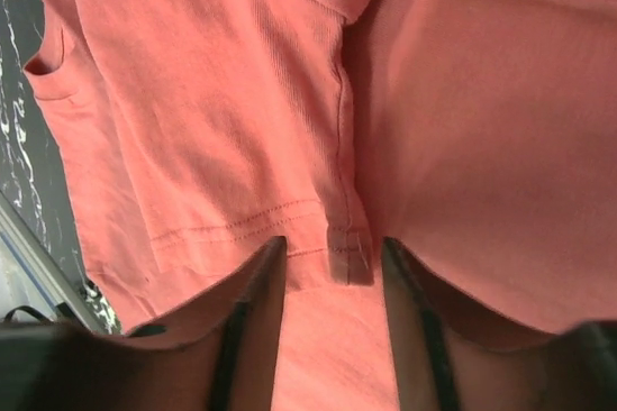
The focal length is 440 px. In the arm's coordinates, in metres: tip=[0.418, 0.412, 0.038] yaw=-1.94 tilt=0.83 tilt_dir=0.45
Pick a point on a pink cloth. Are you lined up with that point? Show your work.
Pink cloth: at (460, 85)
Where the gripper would land if it went straight down: (334, 243)
Gap right in the image ≈ 0.032 m
Gap up in the image ≈ 0.052 m
Image right, in the arm's axes = (cos(yaw), sin(yaw)) = (cos(-1.94), sin(-1.94)) = (-0.361, -0.933)
Image up, in the arm's axes = (-sin(yaw), cos(yaw)) = (0.933, -0.361)
Move = gap right × image right + gap up × image up = 0.032 × (-0.361, -0.933) + 0.052 × (0.933, -0.361) = (0.037, -0.049) m
Target = tip + move = (0.418, 0.412) + (0.037, -0.049) = (0.455, 0.363) m
Distance to move = √(0.037² + (-0.049)²) = 0.061 m
Lined up (within 0.02 m)? 0.061 ≥ 0.02, so no
